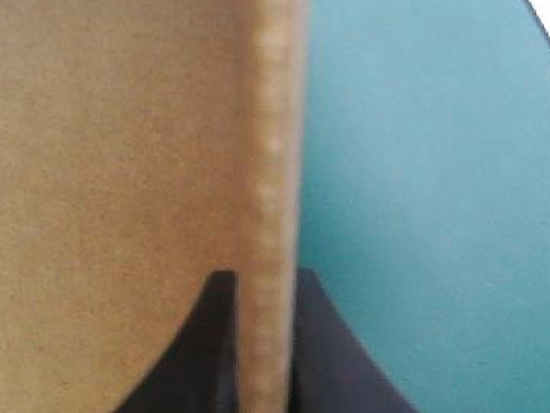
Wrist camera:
Q: depth of the table at column 424, row 179
Use centimetres. Format: JSON
A: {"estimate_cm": 28}
Q: What distance is the surface at column 19, row 393 from the camera at? Use centimetres. Format: JSON
A: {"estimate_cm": 21}
Q: Estimate the camera's range to the surface at column 303, row 384. Use centimetres. Format: JSON
A: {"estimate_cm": 9}
Q: For the log: distance between the surface at column 491, row 246 and the table at column 424, row 179? Use centimetres. Format: JSON
A: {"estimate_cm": 3}
Q: I need to know: is the surface at column 538, row 361 over 10 cm from the camera? Format: JSON
A: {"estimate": true}
Q: What's the camera depth reading for the surface at column 377, row 218? Use centimetres. Format: JSON
A: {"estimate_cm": 28}
Q: Find the real distance, not the image one, between the surface at column 303, row 384 and the surface at column 549, row 369. Use centimetres. Format: JSON
A: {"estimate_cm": 21}
Q: Report the depth value at the surface at column 491, row 246. Use centimetres. Format: JSON
A: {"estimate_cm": 27}
